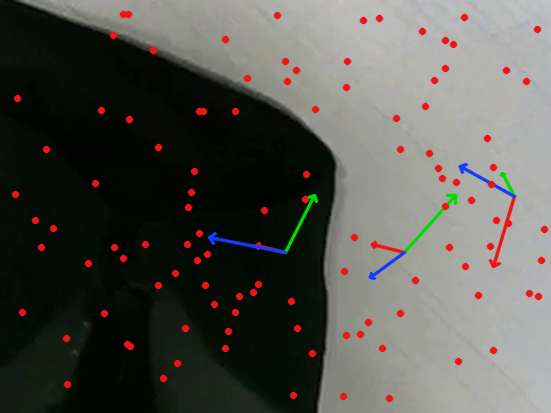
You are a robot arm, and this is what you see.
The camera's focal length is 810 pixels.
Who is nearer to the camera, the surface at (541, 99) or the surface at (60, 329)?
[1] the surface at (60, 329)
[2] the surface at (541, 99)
1
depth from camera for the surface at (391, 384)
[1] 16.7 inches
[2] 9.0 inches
2
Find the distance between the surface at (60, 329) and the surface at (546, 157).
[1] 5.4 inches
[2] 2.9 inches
1
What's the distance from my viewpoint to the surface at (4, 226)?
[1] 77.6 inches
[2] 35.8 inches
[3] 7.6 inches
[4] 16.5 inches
3
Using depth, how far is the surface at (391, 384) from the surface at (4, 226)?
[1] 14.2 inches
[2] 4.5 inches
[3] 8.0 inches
2
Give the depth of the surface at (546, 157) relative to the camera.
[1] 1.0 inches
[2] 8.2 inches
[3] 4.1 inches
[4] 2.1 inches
2
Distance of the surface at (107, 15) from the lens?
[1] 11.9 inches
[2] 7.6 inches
2
